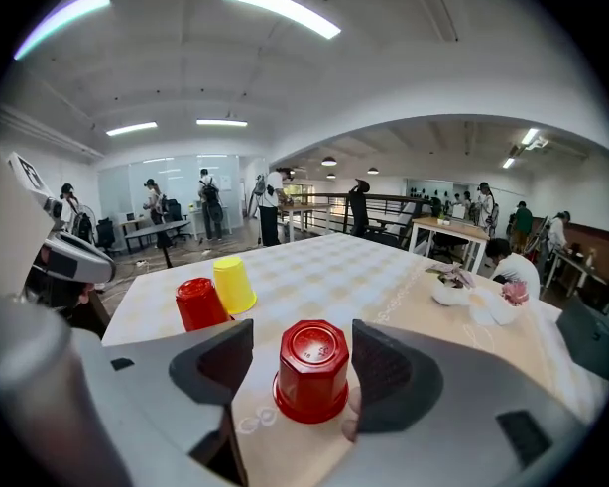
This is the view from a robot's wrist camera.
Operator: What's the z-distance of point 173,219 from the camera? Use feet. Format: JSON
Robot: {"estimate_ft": 10.9}
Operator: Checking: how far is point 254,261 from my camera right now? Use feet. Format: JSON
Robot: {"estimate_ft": 1.3}
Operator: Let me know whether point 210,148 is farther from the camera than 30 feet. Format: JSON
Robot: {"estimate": false}
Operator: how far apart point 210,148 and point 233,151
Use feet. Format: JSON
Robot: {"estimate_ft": 2.2}
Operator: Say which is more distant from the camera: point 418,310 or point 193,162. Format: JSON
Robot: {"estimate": "point 193,162"}
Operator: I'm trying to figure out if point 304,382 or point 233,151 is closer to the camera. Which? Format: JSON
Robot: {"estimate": "point 304,382"}
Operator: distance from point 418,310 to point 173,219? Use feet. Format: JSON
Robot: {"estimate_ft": 16.3}
